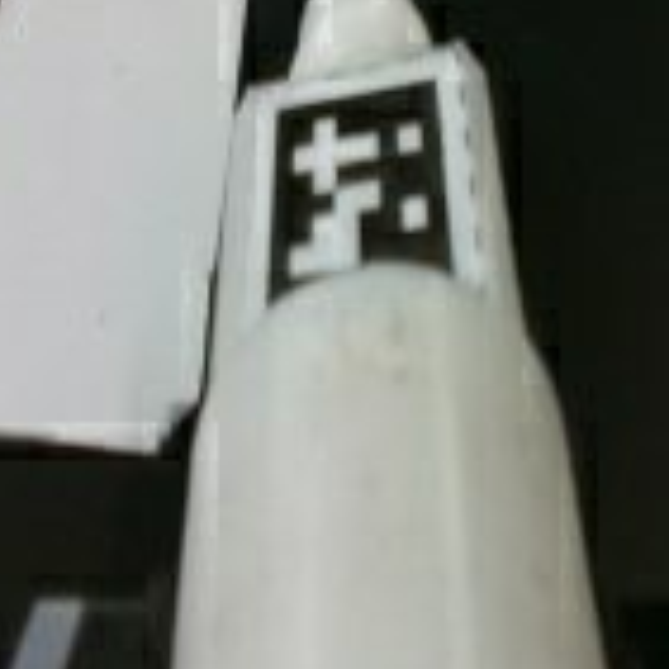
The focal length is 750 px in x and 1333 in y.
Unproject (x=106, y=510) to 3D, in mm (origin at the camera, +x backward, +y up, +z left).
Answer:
(-110, -14, 33)

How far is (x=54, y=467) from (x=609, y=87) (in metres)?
0.105

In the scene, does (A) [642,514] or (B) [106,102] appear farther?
(B) [106,102]

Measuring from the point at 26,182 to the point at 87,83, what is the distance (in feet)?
0.055

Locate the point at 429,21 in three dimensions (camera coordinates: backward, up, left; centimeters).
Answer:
(-14.9, 3.5, -1.9)

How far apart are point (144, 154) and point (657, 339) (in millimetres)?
89

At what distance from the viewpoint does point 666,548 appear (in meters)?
0.107

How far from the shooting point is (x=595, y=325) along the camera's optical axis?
122 millimetres

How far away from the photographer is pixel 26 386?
0.385ft

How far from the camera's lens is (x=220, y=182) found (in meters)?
0.133

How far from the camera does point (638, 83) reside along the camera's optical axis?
0.142m

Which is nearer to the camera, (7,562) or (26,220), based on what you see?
(7,562)

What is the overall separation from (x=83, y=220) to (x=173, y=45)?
2.9cm

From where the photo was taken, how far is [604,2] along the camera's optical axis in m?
0.151

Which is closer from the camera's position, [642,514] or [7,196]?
[642,514]

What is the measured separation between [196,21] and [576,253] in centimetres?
7.7

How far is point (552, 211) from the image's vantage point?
13.1cm

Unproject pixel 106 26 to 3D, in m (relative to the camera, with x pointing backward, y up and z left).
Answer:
(-0.148, 0.034, 0.045)

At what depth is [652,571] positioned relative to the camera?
10.6 centimetres

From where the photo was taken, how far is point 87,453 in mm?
114
